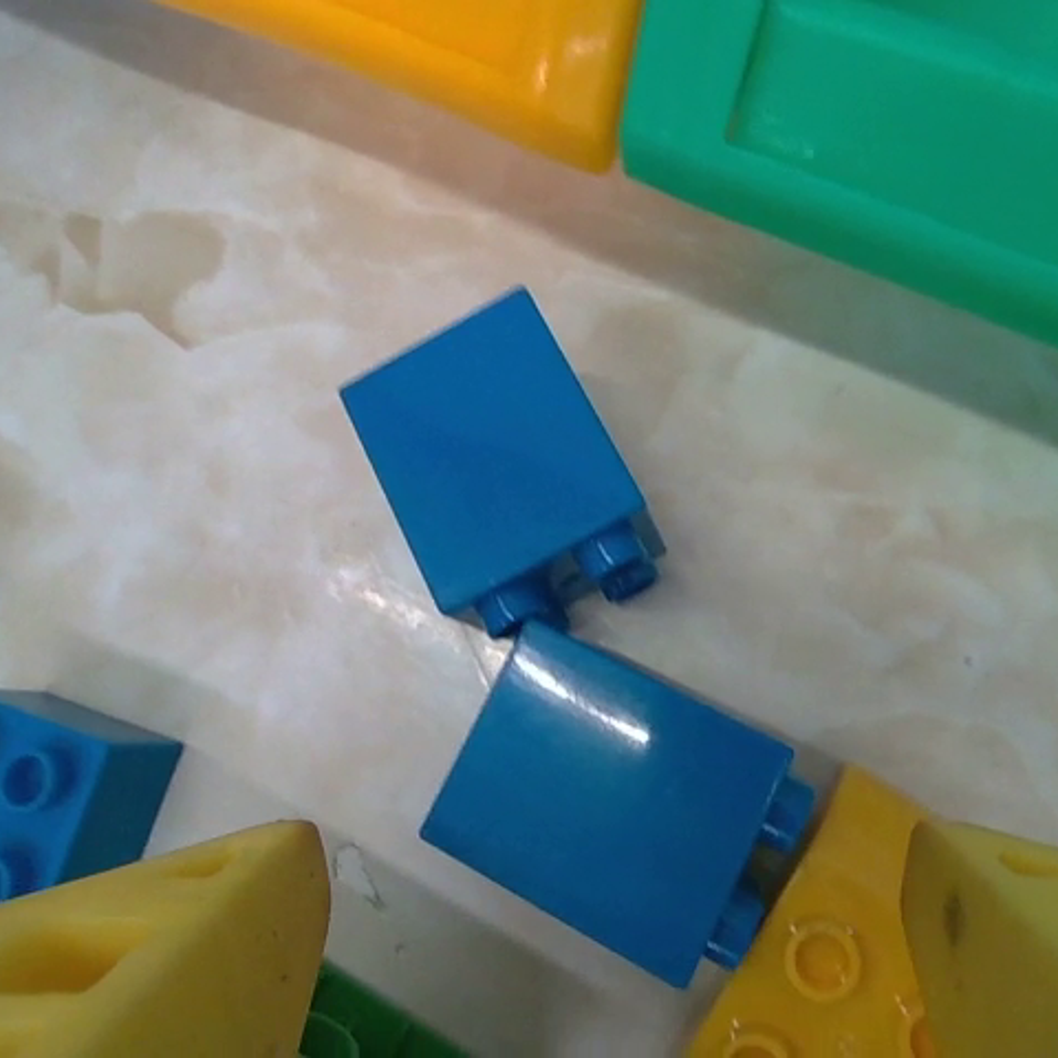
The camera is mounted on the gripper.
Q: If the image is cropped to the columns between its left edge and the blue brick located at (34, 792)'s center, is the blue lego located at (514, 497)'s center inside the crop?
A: no
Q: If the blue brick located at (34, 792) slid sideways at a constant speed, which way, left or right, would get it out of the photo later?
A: right
